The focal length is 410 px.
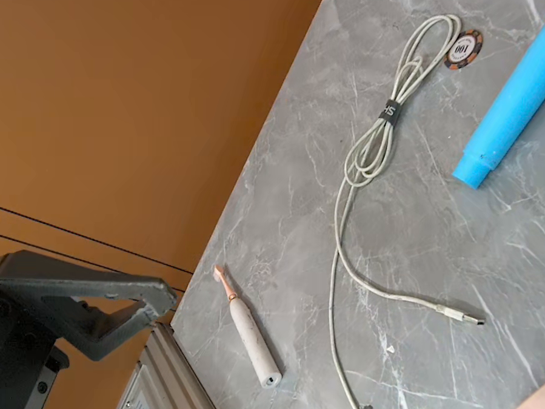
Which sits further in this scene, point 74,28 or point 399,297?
point 74,28

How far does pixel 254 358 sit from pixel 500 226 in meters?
0.290

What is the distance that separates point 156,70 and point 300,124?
0.227 metres

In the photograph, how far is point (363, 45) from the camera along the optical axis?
0.559m

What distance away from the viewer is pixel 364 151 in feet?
1.548

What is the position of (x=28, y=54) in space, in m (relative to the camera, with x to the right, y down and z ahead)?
(-0.308, -0.173, 0.564)

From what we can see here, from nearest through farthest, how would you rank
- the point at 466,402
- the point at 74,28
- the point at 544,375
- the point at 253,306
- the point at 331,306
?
the point at 544,375
the point at 466,402
the point at 331,306
the point at 253,306
the point at 74,28

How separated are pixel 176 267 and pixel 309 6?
18.64 inches

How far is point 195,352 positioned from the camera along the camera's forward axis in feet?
1.972

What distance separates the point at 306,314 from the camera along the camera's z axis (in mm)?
458

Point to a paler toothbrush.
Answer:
(251,338)

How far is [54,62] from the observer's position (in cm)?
58.0

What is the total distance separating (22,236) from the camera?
1.984 ft

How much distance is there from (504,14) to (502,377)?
31.9 cm

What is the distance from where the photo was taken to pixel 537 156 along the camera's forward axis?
0.328 m

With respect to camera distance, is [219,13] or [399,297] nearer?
[399,297]

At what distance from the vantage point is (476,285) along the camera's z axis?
32.4 centimetres

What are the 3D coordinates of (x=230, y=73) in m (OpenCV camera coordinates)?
(-0.065, -0.191, 0.693)
